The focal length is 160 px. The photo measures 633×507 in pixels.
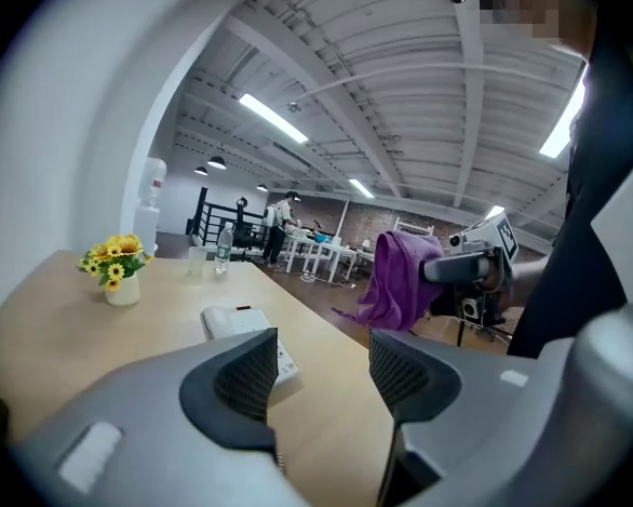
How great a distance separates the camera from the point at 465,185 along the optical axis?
2.368 meters

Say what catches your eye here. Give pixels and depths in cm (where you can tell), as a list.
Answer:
- cloth (403, 277): 16.1 cm
- telephone (243, 330)

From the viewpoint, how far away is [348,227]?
516.9cm

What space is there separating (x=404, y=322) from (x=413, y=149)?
3398 millimetres

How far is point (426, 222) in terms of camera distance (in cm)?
400.9

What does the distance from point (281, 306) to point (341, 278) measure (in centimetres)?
362.4

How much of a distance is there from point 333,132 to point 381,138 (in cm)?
93.9

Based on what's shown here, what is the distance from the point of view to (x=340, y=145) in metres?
3.139

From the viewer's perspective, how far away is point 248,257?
336.0 cm

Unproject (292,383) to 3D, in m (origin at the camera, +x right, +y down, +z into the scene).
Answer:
(-0.053, 0.276, 0.292)

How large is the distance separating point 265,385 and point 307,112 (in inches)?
132.63

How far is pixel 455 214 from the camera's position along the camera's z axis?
11.494ft

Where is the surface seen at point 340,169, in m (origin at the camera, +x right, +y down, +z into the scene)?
(0.692, -2.435, 4.376)

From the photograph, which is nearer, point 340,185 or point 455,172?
point 455,172

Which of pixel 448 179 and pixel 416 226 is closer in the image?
pixel 448 179

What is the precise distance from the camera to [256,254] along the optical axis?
355.1 cm

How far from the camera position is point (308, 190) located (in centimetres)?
559.2

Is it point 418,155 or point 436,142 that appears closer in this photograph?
point 436,142
